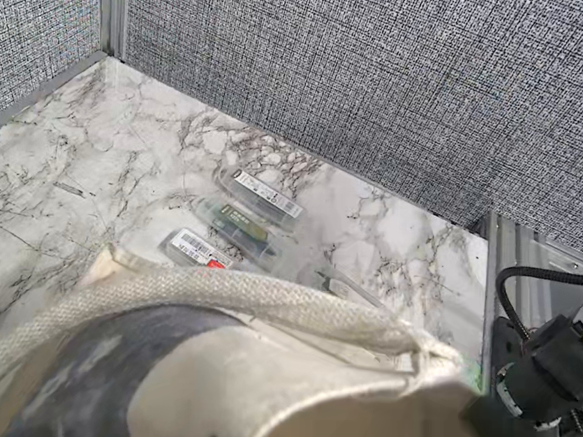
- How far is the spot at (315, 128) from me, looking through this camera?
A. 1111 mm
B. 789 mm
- B. 789 mm
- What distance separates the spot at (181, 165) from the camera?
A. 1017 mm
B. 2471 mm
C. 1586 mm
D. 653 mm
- D. 653 mm
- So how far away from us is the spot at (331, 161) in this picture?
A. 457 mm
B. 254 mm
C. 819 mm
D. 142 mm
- C. 819 mm
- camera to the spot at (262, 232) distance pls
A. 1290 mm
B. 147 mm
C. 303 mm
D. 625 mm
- D. 625 mm
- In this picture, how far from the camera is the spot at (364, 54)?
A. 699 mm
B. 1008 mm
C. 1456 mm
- A. 699 mm
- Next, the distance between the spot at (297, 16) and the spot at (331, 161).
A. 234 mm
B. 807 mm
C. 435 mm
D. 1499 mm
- A. 234 mm
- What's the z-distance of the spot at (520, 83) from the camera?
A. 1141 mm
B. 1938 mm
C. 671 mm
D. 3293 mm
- C. 671 mm
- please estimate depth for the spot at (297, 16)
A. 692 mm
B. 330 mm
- A. 692 mm
